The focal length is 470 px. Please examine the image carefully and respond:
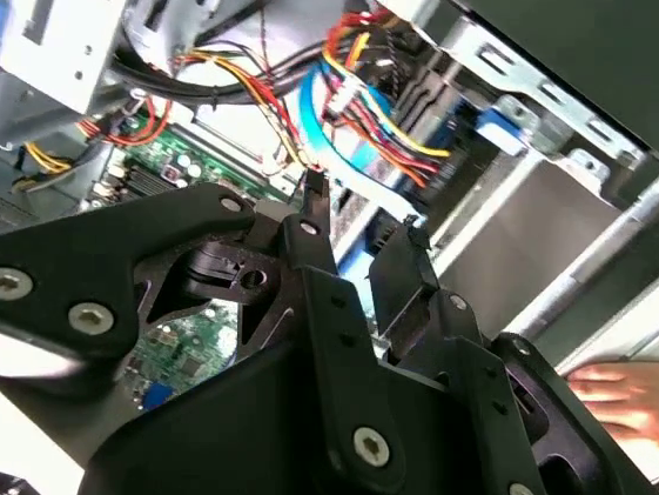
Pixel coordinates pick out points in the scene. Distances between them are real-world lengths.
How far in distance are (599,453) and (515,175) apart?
0.12 metres

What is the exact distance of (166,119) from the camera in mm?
312

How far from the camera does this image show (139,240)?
0.273 feet

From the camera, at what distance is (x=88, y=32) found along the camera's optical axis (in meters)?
0.16

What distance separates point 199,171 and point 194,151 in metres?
0.01

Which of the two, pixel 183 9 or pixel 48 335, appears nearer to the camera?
pixel 48 335

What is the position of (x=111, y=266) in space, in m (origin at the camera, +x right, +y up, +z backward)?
(-0.035, -0.003, -0.075)

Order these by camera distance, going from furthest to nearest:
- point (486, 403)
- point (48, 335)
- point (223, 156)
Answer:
point (223, 156) > point (486, 403) > point (48, 335)

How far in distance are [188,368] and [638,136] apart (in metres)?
0.39

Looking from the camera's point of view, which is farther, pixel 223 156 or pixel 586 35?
pixel 223 156

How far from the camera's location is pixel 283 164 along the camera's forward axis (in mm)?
331

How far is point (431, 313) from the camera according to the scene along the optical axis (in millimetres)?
116

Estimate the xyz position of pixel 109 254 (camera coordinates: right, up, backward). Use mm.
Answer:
(-37, -1, -77)

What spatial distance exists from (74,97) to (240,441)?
161 millimetres

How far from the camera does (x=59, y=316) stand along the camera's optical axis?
0.207ft

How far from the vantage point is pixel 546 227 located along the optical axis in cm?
24.7

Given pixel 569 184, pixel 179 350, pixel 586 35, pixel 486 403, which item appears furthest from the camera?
pixel 179 350

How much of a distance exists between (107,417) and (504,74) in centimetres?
15.3

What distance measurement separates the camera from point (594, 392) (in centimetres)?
39.4

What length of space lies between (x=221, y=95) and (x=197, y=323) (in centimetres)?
20.9

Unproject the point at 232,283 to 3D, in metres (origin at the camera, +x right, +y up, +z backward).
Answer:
(-0.022, -0.008, -0.104)

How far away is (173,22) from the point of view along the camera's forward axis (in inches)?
10.09
